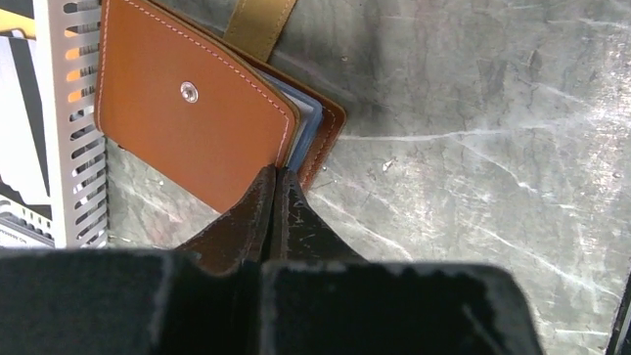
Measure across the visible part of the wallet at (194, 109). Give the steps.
Actual size ≈ 10.6 cm
Endpoints: (99, 55), (313, 177)
Size in the image = √((313 − 99)² + (177 − 55)²) = 246 px
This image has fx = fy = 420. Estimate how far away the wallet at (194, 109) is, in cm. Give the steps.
Depth = focal length × actual size ÷ size in the image = 420 × 10.6 ÷ 246 = 18.1 cm
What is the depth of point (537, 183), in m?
0.15
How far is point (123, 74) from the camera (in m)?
0.18
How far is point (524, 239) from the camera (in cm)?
16.1
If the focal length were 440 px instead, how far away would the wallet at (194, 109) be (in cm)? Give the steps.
Depth = focal length × actual size ÷ size in the image = 440 × 10.6 ÷ 246 = 19.0 cm
